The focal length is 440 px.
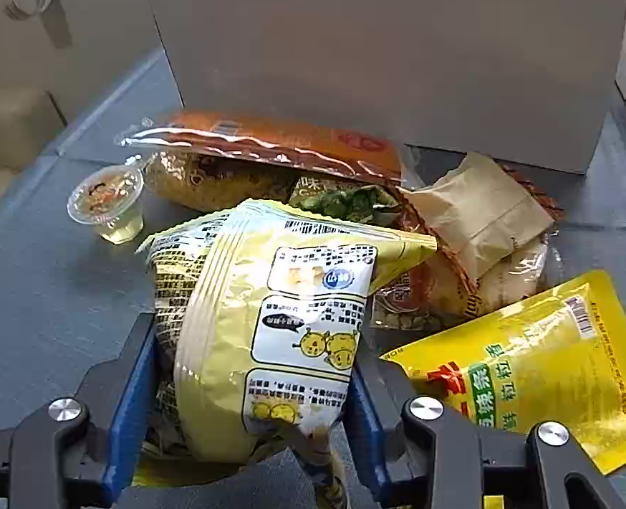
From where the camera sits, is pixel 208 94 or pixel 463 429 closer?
pixel 463 429

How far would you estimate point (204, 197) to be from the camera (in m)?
0.228

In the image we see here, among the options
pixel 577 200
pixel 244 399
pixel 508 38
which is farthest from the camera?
pixel 577 200

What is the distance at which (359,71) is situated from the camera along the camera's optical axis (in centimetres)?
23.6

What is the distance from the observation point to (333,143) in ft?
0.719

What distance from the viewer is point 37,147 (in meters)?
0.709

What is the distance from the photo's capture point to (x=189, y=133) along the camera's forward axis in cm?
20.8

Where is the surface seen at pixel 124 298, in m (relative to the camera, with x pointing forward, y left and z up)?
(0.214, 0.097, -0.024)

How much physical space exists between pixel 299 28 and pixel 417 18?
68 millimetres

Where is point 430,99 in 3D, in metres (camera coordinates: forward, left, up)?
(0.236, -0.069, 0.086)

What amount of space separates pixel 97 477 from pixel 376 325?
0.138m

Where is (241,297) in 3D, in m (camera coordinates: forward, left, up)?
(0.100, 0.016, -0.010)

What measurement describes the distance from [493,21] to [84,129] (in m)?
0.318

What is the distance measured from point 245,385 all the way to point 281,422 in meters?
0.011

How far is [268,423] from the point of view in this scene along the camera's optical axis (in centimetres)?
9.0

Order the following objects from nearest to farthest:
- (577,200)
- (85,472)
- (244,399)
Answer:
(85,472), (244,399), (577,200)

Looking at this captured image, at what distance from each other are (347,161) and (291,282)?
0.118 m

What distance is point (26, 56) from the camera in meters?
0.628

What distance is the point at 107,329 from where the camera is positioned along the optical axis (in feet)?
0.663

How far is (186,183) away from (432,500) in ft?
0.682

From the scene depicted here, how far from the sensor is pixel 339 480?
103 millimetres

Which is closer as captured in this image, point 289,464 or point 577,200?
point 289,464

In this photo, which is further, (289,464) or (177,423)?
(289,464)
